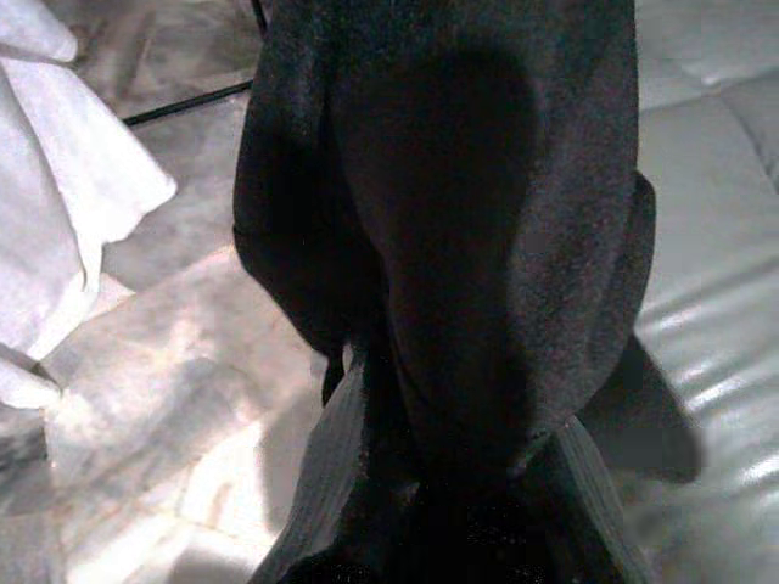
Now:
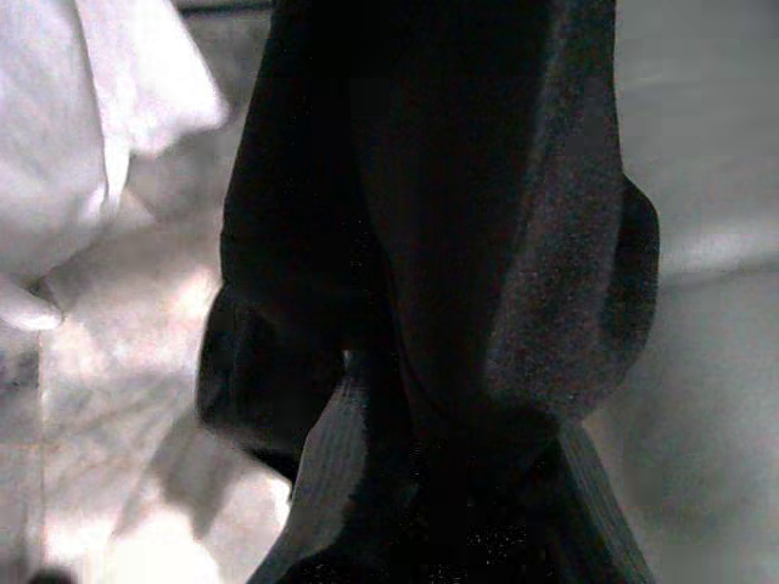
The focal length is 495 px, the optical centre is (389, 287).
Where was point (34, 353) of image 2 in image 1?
[40, 428]
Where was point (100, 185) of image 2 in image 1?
[78, 272]
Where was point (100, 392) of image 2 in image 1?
[103, 449]
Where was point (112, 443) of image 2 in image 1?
[120, 492]
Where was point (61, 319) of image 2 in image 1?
[60, 393]
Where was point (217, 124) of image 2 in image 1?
[169, 200]
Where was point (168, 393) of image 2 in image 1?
[164, 436]
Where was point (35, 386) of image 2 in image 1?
[45, 457]
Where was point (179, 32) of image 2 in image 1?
[121, 131]
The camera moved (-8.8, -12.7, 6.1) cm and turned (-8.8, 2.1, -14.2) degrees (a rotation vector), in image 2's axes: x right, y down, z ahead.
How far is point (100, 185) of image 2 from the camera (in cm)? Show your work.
Match in image 1: (78, 272)
Lens distortion: small
With the camera's turn undone = (78, 272) rotated by (8.8, -2.1, 14.2) degrees = (66, 111)
Parallax in y = 111 − 185 = -74 px
Pixels from centre = 111 − 287 = -176 px
Depth = (focal length × move down − pixels from centre × move ahead) ÷ parallax = (495 × (-12.7) − (-176) × 6.1) ÷ (-74) = (-6286.5 − (-1073.6)) ÷ (-74) = -5212.9 ÷ (-74) = 70.4 cm
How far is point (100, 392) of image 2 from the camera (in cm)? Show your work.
Match in image 1: (103, 449)
Lens distortion: small
With the camera's turn undone = (103, 449) rotated by (8.8, -2.1, 14.2) degrees = (65, 296)
Parallax in y = 296 − 392 = -96 px
Pixels from centre = 296 − 287 = 9 px
Depth = (focal length × move down − pixels from centre × move ahead) ÷ parallax = (495 × (-12.7) − 9 × 6.1) ÷ (-96) = (-6286.5 − 54.9) ÷ (-96) = -6341.4 ÷ (-96) = 66.1 cm
